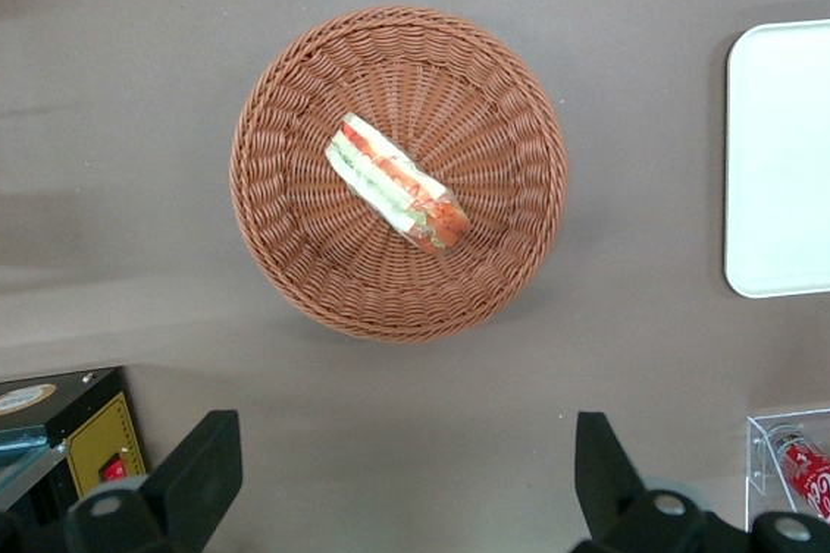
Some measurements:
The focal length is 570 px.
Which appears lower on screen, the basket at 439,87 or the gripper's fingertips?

The gripper's fingertips

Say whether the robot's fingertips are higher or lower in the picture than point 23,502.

Higher

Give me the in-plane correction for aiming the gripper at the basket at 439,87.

Right: 0.0 centimeters / up: 12.9 centimeters

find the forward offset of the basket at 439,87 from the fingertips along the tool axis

38.8 centimeters

